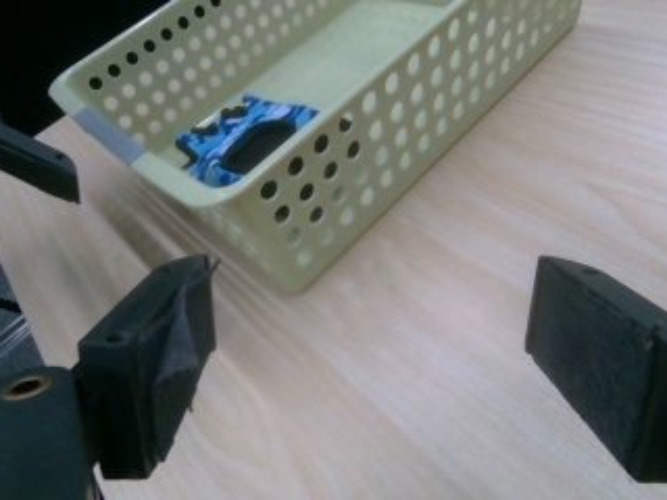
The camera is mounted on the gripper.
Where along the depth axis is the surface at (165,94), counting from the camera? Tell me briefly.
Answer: The distance between the lens and the surface at (165,94) is 33.3 centimeters.
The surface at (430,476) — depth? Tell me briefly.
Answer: The estimated depth of the surface at (430,476) from the camera is 16.7 centimeters.
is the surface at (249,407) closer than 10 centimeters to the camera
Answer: nope
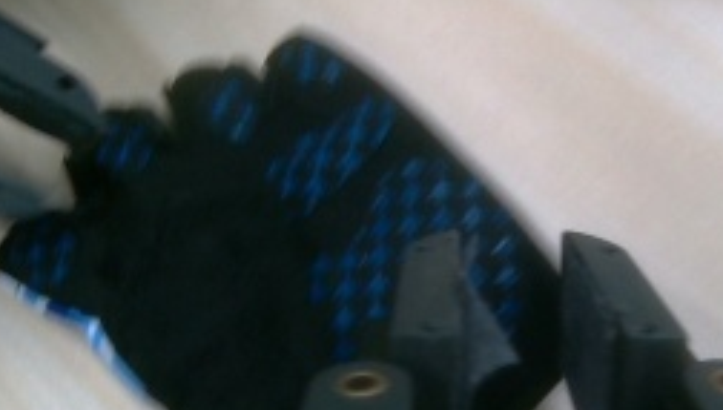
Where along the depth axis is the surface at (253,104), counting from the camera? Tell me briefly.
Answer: The distance between the lens and the surface at (253,104) is 16.3 centimeters.
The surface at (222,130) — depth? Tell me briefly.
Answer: The estimated depth of the surface at (222,130) from the camera is 16.0 centimeters.
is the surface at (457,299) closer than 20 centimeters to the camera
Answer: yep
